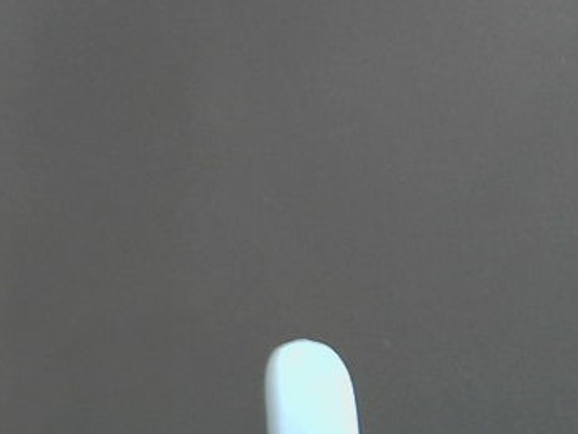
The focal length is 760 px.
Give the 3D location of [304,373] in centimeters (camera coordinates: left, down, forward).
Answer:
(-0.3, 3.0, 14.7)

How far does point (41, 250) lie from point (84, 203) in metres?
0.022

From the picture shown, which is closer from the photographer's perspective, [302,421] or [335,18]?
[302,421]

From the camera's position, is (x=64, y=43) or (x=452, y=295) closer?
(x=452, y=295)

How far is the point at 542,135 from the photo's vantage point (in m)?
0.234

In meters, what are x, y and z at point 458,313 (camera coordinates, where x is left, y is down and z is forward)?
(-0.050, 0.029, 0.228)

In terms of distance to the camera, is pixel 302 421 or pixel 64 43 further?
pixel 64 43

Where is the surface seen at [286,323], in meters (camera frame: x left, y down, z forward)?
(0.001, 0.033, 0.236)

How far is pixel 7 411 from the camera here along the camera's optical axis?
0.245 m

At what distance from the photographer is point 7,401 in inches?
9.69

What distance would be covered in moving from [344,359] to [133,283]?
0.073m

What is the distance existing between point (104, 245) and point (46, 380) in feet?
0.157

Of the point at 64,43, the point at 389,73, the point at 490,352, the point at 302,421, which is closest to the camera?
the point at 302,421

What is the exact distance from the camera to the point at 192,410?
235 millimetres

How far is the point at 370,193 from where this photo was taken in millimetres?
239

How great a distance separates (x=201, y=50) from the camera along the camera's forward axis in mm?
259

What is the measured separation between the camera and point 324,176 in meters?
0.243

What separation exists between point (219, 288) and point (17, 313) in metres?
0.071

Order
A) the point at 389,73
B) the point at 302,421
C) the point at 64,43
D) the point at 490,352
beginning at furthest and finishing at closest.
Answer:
1. the point at 64,43
2. the point at 389,73
3. the point at 490,352
4. the point at 302,421

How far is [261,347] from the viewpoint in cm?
23.6

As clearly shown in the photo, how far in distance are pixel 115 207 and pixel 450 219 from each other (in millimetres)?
109

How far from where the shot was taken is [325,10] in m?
0.254
